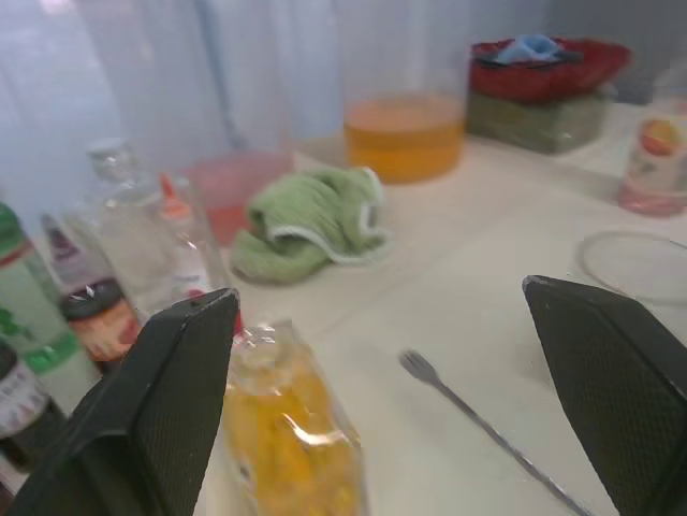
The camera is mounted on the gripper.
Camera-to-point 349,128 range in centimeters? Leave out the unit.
55.6

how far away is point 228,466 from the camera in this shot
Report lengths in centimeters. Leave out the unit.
25.2

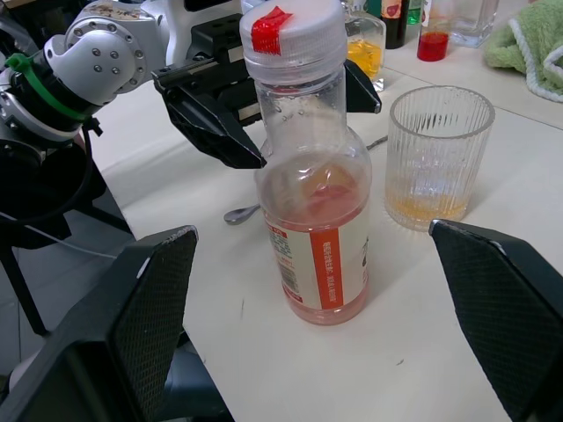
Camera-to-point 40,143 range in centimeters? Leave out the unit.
28.4

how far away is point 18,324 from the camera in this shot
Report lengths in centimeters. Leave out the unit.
117.0

